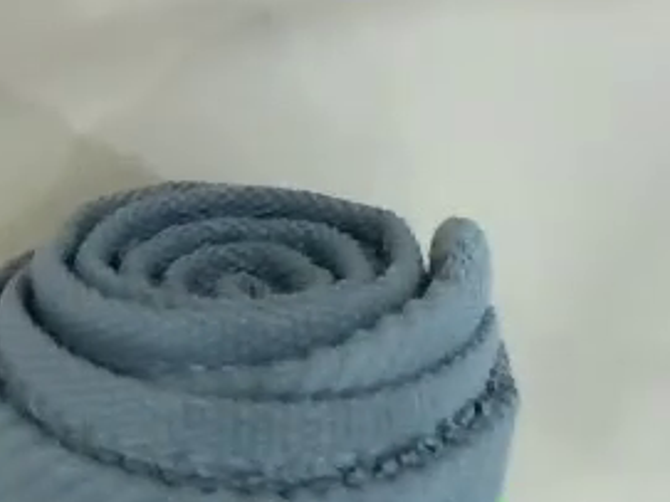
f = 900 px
**Question:** What's the range from the camera to the dark grey towel near (243, 483) (centimetres)? Number only.
**Answer:** 8.6

**Question:** Tell me how far into the scene the spot at pixel (577, 399) sits, measured from the camera. [centimetres] Number only.
**Answer:** 23.4

**Question:** Looking at this photo, would you say the spot at pixel (404, 443) is nearer to the camera than the spot at pixel (478, 8)?
**Answer:** yes

**Question:** What distance separates the spot at pixel (75, 327) from the camera (centimetres)? Number only.
**Answer:** 9.4

